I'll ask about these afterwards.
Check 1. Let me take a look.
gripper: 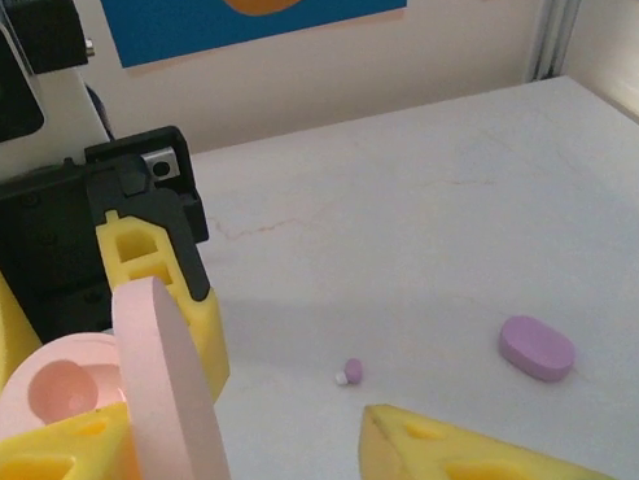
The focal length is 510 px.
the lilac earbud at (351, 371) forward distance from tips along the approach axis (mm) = 282
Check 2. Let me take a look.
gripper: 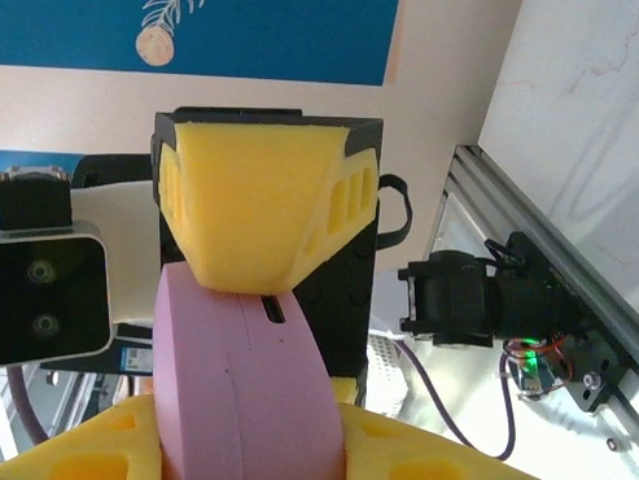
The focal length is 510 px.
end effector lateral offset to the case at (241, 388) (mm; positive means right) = -2
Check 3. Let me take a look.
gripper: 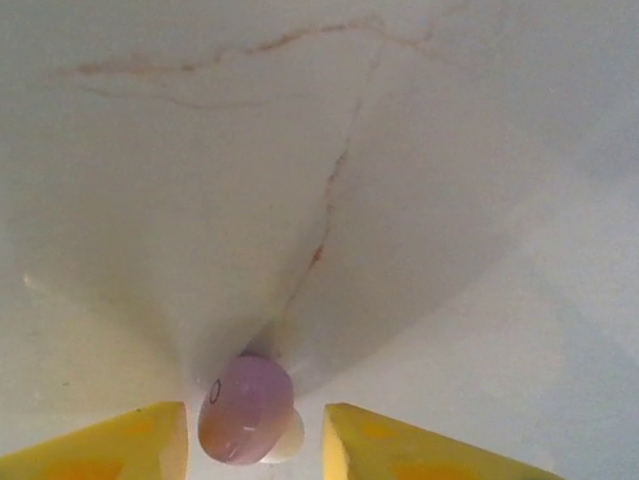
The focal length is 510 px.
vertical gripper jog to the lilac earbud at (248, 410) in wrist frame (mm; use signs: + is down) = -9
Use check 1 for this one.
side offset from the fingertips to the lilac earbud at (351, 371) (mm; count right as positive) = 86
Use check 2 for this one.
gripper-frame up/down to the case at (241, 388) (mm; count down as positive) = -21
